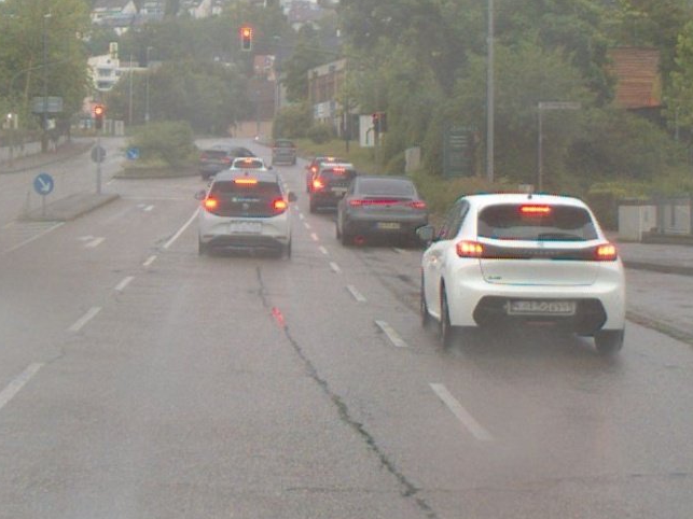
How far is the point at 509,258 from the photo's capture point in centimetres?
1600

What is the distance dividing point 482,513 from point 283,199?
951 inches

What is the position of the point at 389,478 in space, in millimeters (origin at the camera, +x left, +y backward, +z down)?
(-222, -9226, 1093)

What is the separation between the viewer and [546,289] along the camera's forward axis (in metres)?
15.9

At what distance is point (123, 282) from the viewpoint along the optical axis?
23709 millimetres

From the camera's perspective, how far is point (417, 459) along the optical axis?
995cm

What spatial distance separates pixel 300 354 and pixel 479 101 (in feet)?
121

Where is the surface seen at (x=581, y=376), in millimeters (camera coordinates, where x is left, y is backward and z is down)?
(-1898, -14479, 901)

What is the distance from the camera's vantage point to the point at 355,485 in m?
9.01

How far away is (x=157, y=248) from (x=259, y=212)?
2.05 metres

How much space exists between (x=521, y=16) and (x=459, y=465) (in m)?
49.8

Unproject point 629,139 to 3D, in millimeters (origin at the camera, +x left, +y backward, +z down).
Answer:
(-11527, -72624, -4693)

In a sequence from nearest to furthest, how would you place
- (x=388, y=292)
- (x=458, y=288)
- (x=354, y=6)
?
(x=458, y=288) → (x=388, y=292) → (x=354, y=6)

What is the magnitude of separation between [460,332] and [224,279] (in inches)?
349

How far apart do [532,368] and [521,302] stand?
1.31m

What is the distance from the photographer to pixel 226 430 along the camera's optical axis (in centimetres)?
1081

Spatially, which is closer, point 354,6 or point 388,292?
point 388,292

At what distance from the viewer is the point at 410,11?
59.5 meters

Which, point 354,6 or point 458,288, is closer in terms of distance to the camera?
point 458,288

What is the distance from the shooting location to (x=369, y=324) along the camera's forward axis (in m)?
18.1

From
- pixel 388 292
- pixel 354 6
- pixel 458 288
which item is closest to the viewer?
pixel 458 288

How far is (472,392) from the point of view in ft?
42.7

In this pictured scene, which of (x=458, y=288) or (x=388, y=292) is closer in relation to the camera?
(x=458, y=288)
